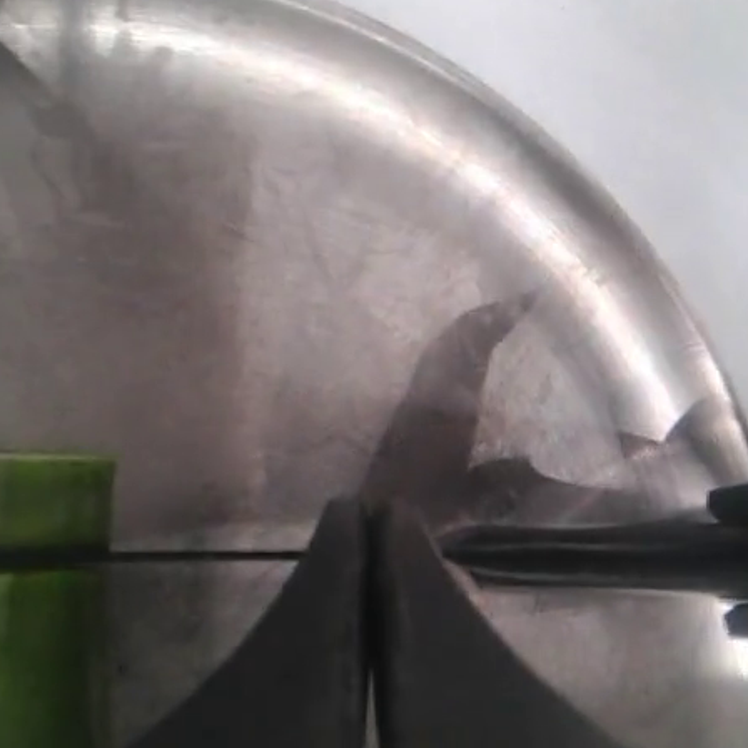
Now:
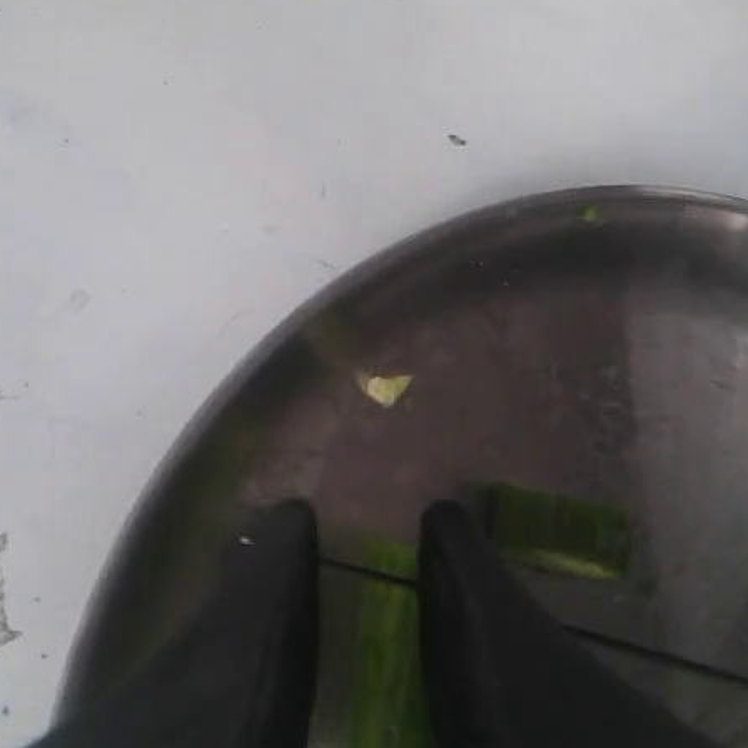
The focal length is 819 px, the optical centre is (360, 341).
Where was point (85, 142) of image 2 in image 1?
out of view
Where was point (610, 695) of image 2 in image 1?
on the gripper
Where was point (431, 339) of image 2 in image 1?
out of view
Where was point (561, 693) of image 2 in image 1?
on the gripper
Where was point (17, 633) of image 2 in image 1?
out of view
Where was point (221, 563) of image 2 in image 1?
on the gripper
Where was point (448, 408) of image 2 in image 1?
out of view
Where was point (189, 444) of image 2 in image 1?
out of view
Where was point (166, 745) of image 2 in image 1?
on the gripper
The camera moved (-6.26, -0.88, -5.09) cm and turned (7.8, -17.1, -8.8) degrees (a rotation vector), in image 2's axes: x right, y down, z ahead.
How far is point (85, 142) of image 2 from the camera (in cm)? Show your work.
Same point in image 1: out of view, so can't triangulate
Depth ≈ 18.8 cm
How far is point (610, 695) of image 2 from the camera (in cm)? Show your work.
Same point in image 1: it moves with the camera, so can't triangulate
Depth ≈ 7.4 cm
